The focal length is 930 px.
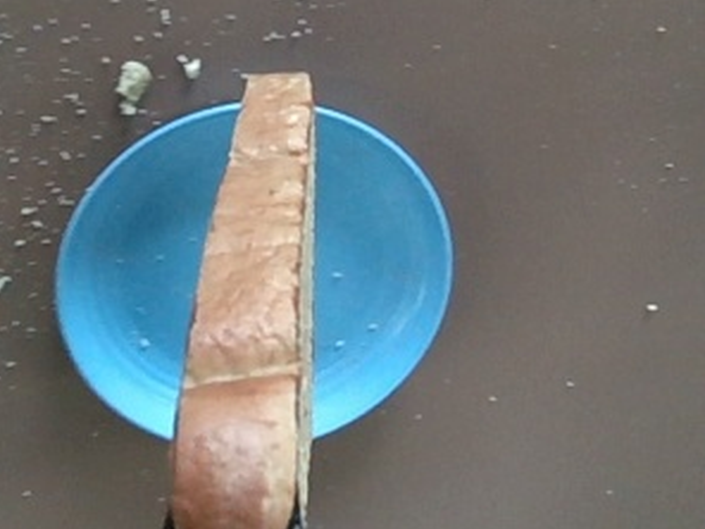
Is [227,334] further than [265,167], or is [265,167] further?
[265,167]

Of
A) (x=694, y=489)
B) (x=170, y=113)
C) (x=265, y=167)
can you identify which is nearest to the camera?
(x=265, y=167)

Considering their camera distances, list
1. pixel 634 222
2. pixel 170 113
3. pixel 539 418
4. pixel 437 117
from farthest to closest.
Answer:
1. pixel 539 418
2. pixel 634 222
3. pixel 437 117
4. pixel 170 113

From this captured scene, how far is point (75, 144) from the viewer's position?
426 mm

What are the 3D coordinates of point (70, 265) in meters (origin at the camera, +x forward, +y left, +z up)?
(0.431, 0.134, 0.000)

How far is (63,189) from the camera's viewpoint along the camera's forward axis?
1.427ft

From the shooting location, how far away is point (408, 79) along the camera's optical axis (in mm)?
449

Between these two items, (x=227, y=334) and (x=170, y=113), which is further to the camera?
(x=170, y=113)

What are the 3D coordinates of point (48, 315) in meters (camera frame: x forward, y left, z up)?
(0.466, 0.155, -0.026)

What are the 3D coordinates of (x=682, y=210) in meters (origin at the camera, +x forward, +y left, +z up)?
(0.524, -0.183, 0.031)

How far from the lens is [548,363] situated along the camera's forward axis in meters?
0.56

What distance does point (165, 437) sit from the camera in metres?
0.51

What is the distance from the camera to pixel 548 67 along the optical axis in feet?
1.52

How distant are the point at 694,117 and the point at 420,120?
0.15 meters

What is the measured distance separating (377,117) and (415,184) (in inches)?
1.52

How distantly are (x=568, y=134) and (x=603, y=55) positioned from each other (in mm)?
44

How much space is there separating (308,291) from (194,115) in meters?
0.24

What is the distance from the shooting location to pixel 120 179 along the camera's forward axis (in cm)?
42.0

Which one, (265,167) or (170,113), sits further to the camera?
(170,113)

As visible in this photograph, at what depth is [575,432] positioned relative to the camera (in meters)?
0.59

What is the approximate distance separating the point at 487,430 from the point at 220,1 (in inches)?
11.96

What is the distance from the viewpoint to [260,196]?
16.3 cm

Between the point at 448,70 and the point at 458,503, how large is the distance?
0.922 ft
